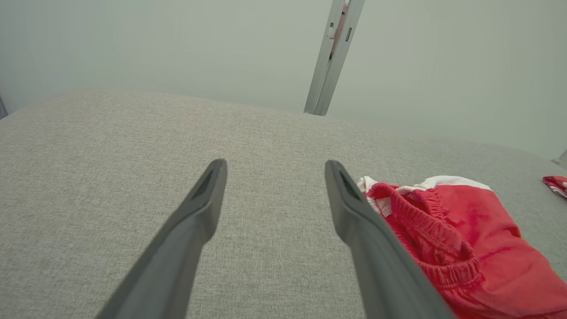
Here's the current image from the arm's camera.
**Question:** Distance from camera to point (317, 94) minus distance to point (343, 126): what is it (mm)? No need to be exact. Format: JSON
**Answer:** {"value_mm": 314}

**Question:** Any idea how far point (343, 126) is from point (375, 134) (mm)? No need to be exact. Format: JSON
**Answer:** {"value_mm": 56}

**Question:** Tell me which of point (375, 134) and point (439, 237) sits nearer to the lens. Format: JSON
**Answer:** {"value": "point (439, 237)"}

